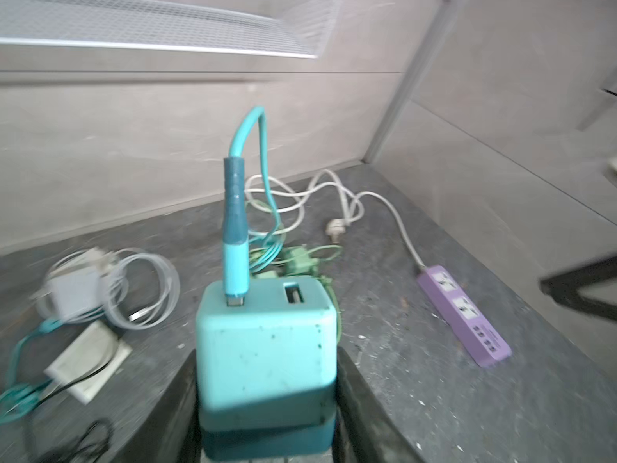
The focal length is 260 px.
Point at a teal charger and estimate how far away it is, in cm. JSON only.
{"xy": [266, 343], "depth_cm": 7.1}
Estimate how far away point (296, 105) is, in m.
0.538
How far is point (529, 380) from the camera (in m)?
0.424
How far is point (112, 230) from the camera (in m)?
0.439
